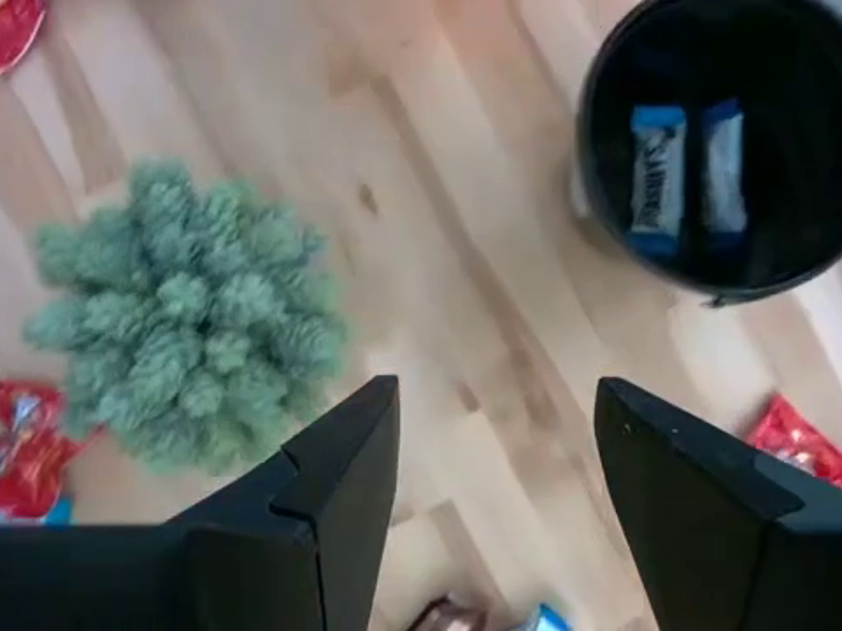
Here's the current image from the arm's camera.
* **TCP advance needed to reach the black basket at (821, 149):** 0.214 meters
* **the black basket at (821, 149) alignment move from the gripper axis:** Right 0.180 meters / up 0.030 meters
